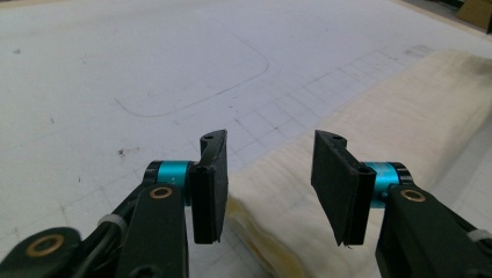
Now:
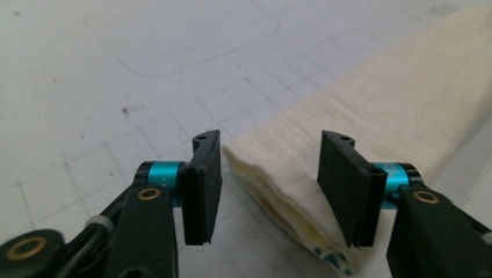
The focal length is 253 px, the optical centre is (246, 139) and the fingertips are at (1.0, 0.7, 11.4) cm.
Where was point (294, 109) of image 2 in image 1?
[279, 149]
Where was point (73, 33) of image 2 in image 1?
[72, 71]
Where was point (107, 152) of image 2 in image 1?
[103, 195]
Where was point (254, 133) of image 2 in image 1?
[243, 172]
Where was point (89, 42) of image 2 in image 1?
[87, 81]
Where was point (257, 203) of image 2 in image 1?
[245, 246]
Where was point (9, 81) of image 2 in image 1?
[8, 122]
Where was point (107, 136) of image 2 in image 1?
[103, 179]
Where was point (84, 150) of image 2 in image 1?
[80, 193]
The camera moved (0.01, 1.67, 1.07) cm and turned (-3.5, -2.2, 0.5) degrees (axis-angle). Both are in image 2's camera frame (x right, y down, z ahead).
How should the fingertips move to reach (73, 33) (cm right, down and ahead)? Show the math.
Same point in image 1: (72, 71)
Lens distortion: small
Corrected for the turn = (72, 71) rotated by (3.5, 2.2, -0.5) degrees = (82, 58)
Disparity in y = 58 - 33 = 25 px
Pixels from centre = 58 - 139 = -81 px
Depth = (focal length * move down - pixels from centre * move ahead) / disparity = (253 * 1.67 - (-81) * 1.07) / 25 = (422.51 - (-86.67)) / 25 = 509.18 / 25 = 20.4 cm
Right of the camera ~ -14.1 cm
Down from the camera ~ -8.7 cm
Offset = (right, down, depth) - fingertips = (-14.1, -8.7, 20.4) - (1.0, 0.7, 11.4) = (-15.1, -9.4, 9.0) cm
Between the fingers? no
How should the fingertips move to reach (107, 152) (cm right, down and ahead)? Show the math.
Same point in image 1: (103, 195)
Lens distortion: small
Corrected for the turn = (103, 195) rotated by (3.5, 2.2, -0.5) degrees = (118, 179)
Disparity in y = 179 - 152 = 27 px
Pixels from centre = 179 - 139 = 40 px
Depth = (focal length * move down - pixels from centre * move ahead) / disparity = (253 * 1.67 - 40 * 1.07) / 27 = (422.51 - 42.8) / 27 = 379.71 / 27 = 14.1 cm
Right of the camera = (x - centre x) * depth / focal length = (107 - 246) * 14.1 / 253 = -7.7 cm
Down from the camera = (y - centre y) * depth / focal length = (152 - 139) * 14.1 / 253 = 0.7 cm
Offset = (right, down, depth) - fingertips = (-7.7, 0.7, 14.1) - (1.0, 0.7, 11.4) = (-8.7, 0.0, 2.7) cm
Between the fingers? no
